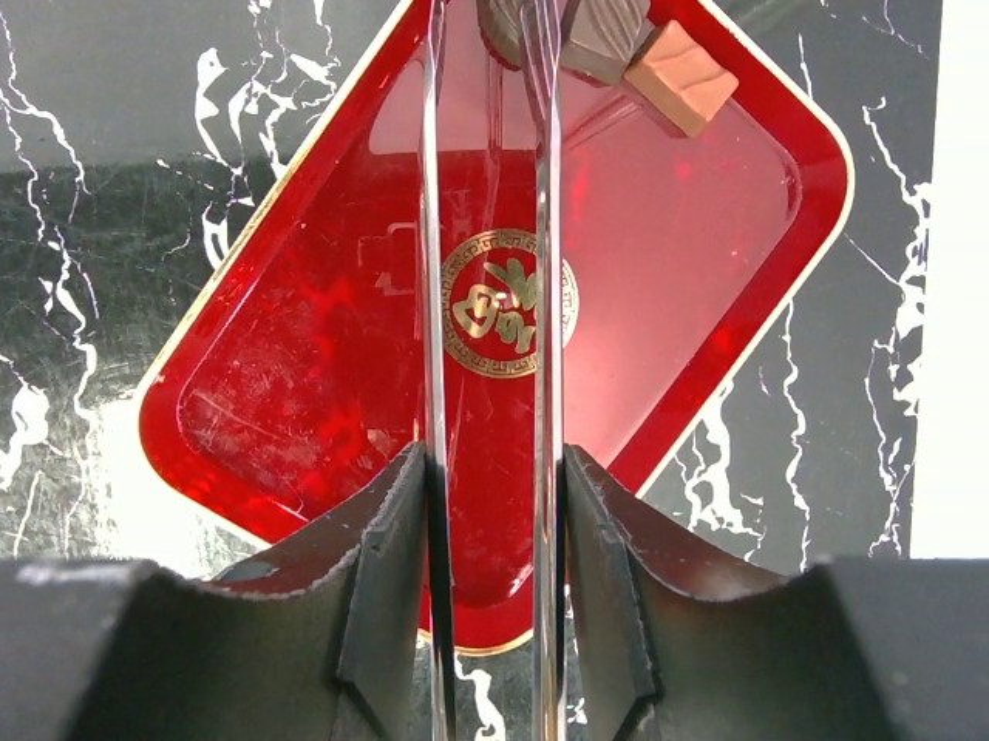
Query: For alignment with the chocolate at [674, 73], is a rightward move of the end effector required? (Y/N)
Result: Y.
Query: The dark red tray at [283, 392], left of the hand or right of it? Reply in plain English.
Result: Left.
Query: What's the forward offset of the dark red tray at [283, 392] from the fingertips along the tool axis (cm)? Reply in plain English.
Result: The dark red tray at [283, 392]: 5.6 centimetres.
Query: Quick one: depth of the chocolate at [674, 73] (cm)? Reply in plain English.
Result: 20.4 centimetres.
